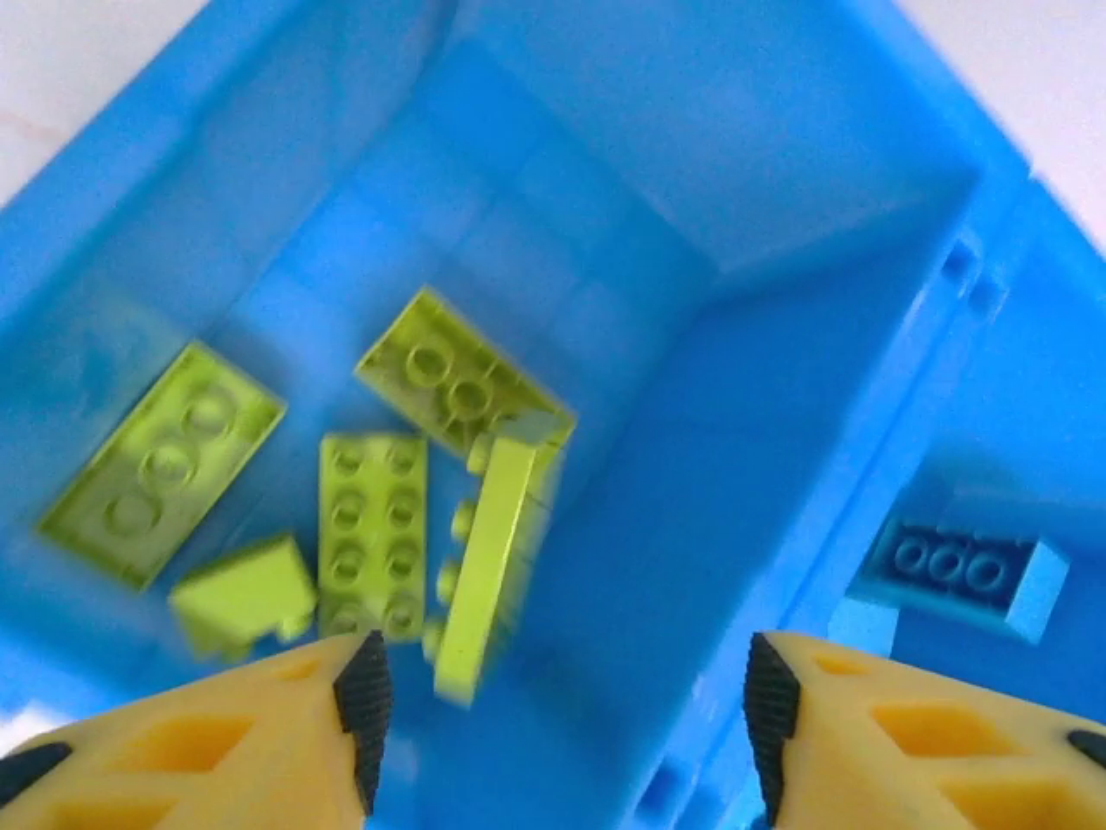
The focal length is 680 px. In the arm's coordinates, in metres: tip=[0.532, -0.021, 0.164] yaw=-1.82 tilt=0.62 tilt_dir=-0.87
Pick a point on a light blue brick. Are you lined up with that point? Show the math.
Light blue brick: at (959, 571)
Where the gripper would land if lowered vertically: (411, 548)
Offset right in the image ≈ 0.193 m
Offset up in the image ≈ -0.018 m
Image right, in the arm's axes = (cos(yaw), sin(yaw)) = (cos(-1.82), sin(-1.82)) = (-0.247, -0.969)
Image up, in the arm's axes = (-sin(yaw), cos(yaw)) = (0.969, -0.247)
Move = offset right × image right + offset up × image up = 0.193 × (-0.247, -0.969) + (-0.018) × (0.969, -0.247) = (-0.065, -0.183) m
New position = tip + move = (0.532, -0.021) + (-0.065, -0.183) = (0.467, -0.204) m
Distance to move = √((-0.065)² + (-0.183)²) = 0.194 m
Lined up (within 0.02 m)? 0.194 ≥ 0.02, so no
